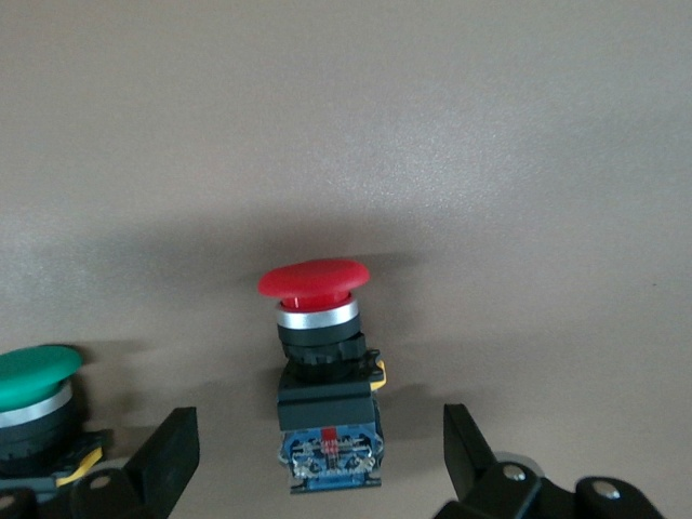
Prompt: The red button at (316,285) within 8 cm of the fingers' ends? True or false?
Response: True

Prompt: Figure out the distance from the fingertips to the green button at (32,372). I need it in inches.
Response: Roughly 4.2 in

